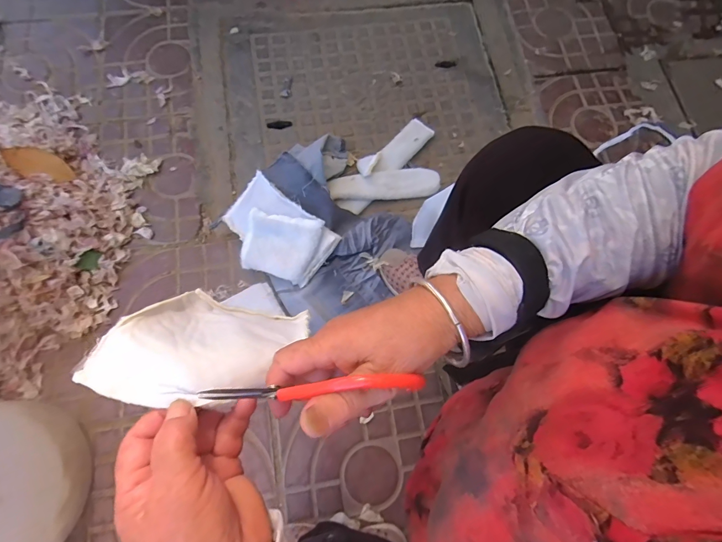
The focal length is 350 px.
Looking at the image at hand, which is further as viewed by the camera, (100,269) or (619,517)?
(100,269)

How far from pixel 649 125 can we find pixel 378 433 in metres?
0.800

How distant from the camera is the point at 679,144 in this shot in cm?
22.5

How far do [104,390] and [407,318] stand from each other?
177 millimetres

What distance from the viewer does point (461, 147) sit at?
2.469 ft

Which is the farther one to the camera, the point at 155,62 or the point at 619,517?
the point at 155,62

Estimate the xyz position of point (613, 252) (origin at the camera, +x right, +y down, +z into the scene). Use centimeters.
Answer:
(15.7, -1.2, 22.0)

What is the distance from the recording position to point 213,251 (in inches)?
26.99

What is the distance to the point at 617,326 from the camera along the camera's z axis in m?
0.207

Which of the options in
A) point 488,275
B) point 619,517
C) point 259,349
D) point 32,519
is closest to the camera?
point 619,517

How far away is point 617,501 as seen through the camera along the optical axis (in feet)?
0.482

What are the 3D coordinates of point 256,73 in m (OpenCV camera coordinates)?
(-0.232, -0.439, 0.789)

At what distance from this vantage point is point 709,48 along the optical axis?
0.717 m

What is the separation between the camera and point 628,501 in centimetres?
14.4

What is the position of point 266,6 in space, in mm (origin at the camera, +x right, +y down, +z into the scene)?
(-220, -616, 828)

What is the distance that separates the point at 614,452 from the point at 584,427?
0.017 meters

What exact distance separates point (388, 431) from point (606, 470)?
49.0 centimetres

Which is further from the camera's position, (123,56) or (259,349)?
(123,56)

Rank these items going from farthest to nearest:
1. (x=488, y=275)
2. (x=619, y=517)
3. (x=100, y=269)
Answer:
(x=100, y=269) > (x=488, y=275) > (x=619, y=517)

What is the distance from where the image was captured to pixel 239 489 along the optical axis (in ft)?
0.702

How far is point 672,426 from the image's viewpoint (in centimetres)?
14.9

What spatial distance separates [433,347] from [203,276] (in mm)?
575

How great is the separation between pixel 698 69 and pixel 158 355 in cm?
105.4
